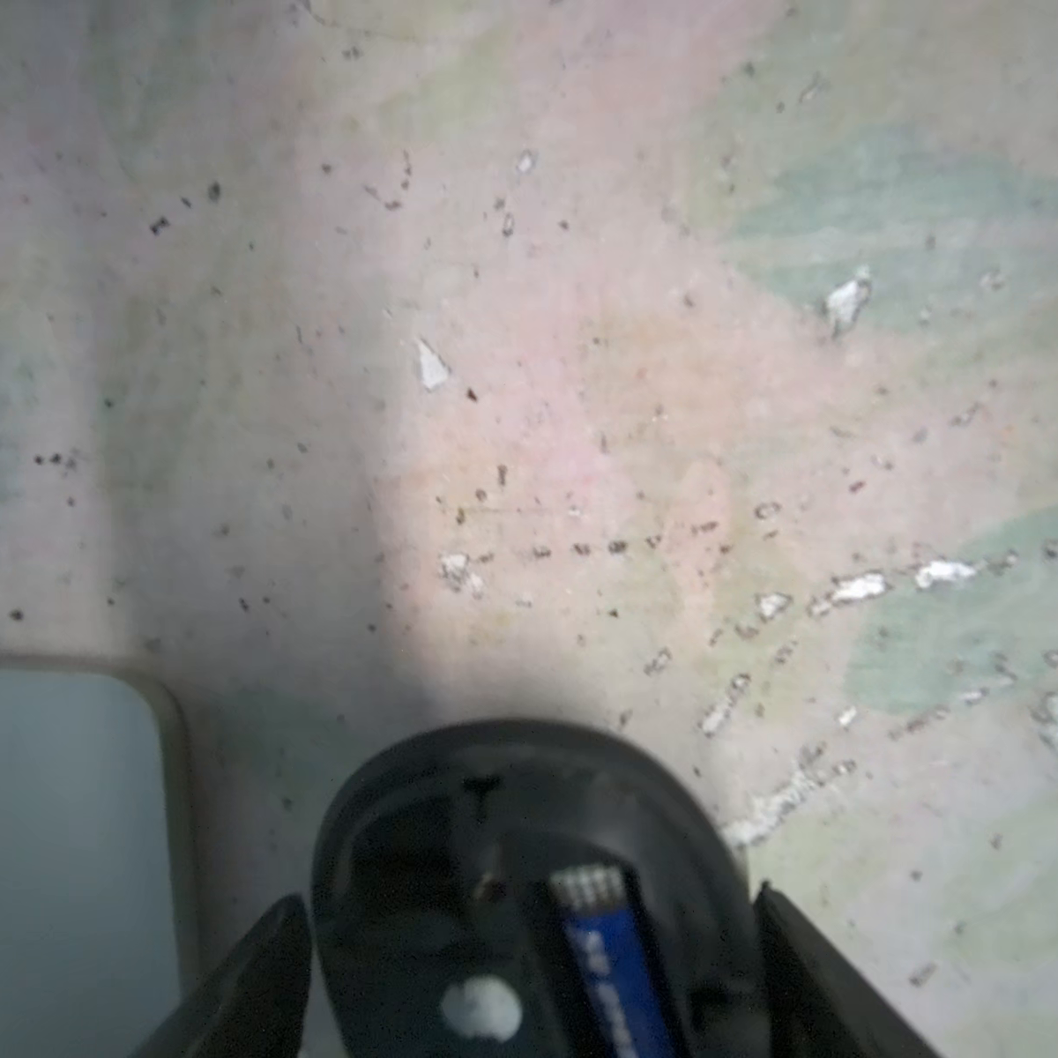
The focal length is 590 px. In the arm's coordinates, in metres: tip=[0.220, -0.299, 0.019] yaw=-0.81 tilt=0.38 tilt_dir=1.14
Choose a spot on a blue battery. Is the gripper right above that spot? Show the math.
Blue battery: at (613, 962)
Going straight down, the gripper lands at: (529, 902)
Offset right in the image ≈ 0.013 m
Offset up in the image ≈ 0.004 m
Image right, in the arm's axes = (cos(yaw), sin(yaw)) = (cos(-0.81), sin(-0.81)) = (0.689, -0.724)
Image up, in the arm's axes = (-sin(yaw), cos(yaw)) = (0.724, 0.689)
Move = offset right × image right + offset up × image up = 0.013 × (0.689, -0.724) + 0.004 × (0.724, 0.689) = (0.012, -0.007) m
New position = tip + move = (0.220, -0.299) + (0.012, -0.007) = (0.232, -0.306) m
Length of the move = √(0.012² + (-0.007)²) = 0.014 m
Lined up (within 0.02 m)? 0.014 < 0.02, so yes
